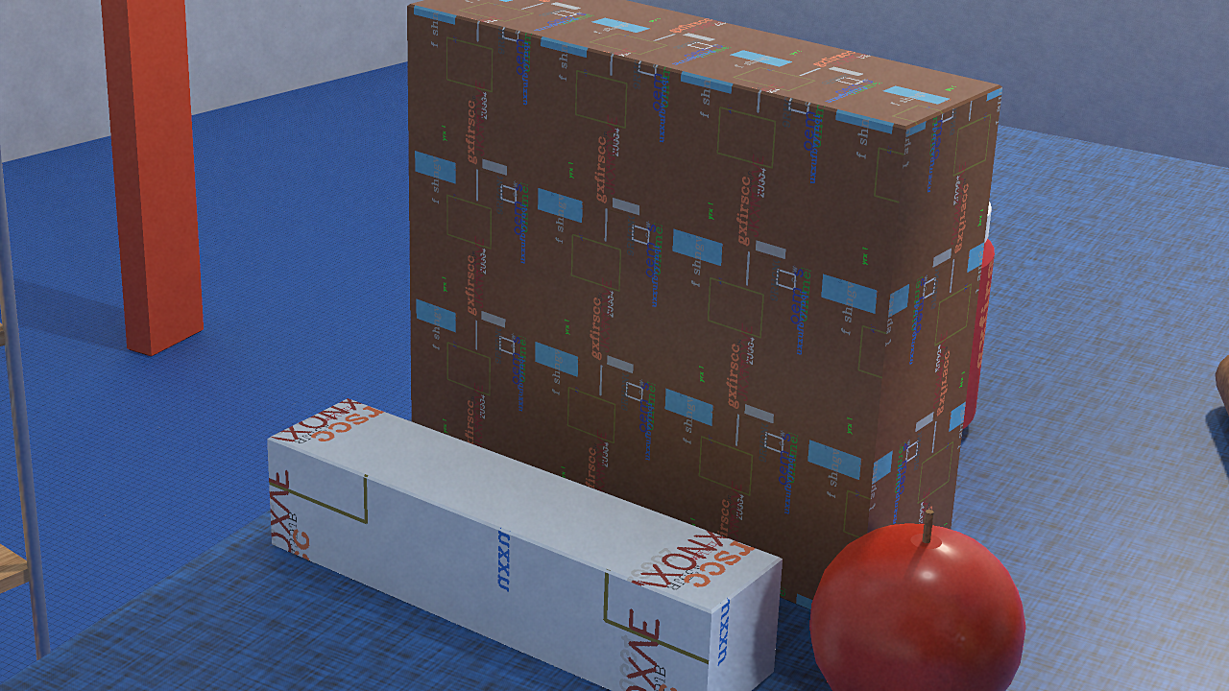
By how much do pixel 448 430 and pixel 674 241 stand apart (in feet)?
0.478

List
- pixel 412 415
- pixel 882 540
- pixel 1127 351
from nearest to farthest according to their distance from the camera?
1. pixel 882 540
2. pixel 412 415
3. pixel 1127 351

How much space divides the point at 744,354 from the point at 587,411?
3.07 inches

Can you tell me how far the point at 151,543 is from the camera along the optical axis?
252.1 centimetres

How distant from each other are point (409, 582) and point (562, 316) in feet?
0.360

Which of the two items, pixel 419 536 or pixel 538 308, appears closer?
pixel 419 536

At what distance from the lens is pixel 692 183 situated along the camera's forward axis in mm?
646

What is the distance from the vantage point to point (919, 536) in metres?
0.598

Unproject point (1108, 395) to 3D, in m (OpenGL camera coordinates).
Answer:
(0.209, -0.021, -0.836)

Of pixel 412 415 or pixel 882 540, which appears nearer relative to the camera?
pixel 882 540

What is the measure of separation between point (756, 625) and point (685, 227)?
0.133m

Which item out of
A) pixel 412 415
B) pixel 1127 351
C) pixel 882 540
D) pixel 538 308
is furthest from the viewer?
pixel 1127 351

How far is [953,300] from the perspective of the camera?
0.649m

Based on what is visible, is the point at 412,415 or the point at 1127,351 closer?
the point at 412,415

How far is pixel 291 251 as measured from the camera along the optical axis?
3450mm

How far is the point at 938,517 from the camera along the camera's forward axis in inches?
27.09

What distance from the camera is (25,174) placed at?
3770 mm

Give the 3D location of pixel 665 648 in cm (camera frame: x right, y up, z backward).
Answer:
(1.6, -9.2, -60.3)

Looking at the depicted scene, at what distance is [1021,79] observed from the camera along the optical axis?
4.114 m

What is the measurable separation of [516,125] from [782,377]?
0.130 metres

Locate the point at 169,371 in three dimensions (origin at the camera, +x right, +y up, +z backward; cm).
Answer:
(-67.3, -4.0, -298.9)

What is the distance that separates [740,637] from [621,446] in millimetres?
114

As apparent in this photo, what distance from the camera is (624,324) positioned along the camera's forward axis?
684 mm
